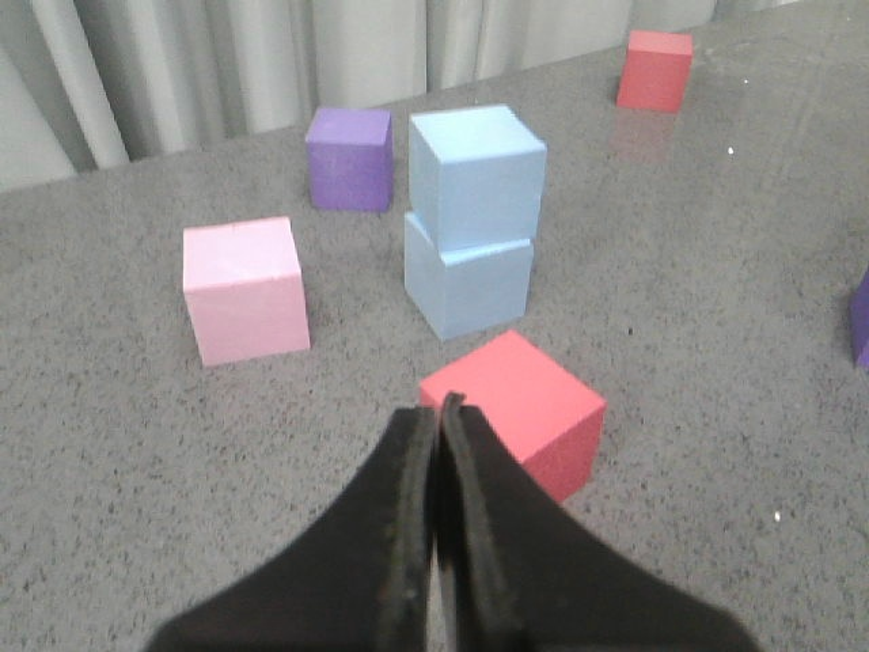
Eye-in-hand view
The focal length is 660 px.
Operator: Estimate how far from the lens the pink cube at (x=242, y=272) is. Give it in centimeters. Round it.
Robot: It's roughly 37 cm from the lens.
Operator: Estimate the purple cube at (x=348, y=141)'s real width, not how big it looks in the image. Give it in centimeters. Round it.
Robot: roughly 6 cm
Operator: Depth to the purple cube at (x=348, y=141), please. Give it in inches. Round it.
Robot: That's 19 in.
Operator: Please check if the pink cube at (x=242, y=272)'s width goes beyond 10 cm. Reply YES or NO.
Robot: NO
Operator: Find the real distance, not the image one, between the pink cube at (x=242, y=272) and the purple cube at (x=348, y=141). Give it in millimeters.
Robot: It comes to 165 mm.
